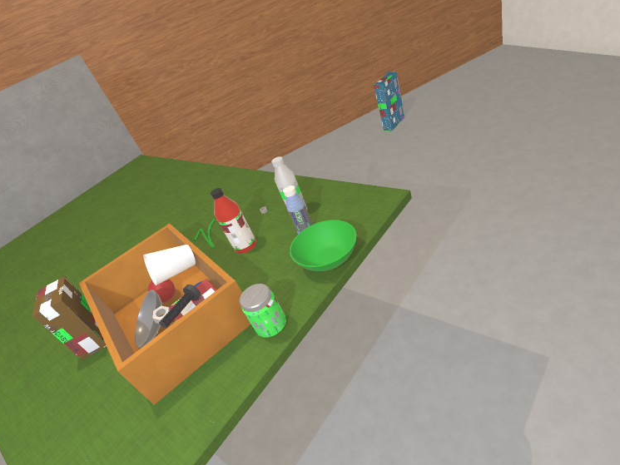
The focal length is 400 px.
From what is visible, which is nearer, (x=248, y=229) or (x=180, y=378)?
(x=180, y=378)

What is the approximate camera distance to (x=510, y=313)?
1696 millimetres

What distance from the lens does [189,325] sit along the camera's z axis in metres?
0.772

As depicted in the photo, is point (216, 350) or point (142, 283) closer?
point (216, 350)

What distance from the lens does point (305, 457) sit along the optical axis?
1.504 m

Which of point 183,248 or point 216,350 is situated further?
point 183,248

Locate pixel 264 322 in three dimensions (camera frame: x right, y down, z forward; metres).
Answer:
(-0.090, 0.177, 0.787)

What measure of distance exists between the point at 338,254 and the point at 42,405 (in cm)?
73.1

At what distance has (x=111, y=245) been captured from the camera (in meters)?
1.347

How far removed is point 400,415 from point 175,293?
998 mm

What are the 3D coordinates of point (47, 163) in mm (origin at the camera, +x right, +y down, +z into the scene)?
(-1116, -293, 1704)

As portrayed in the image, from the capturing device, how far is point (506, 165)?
2.476 meters

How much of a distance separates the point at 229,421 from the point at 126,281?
52.1cm

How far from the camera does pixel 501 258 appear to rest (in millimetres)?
1936

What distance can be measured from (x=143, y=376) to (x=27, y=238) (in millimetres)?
1235

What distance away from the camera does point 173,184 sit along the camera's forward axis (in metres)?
1.584

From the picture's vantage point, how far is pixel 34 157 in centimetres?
166.5
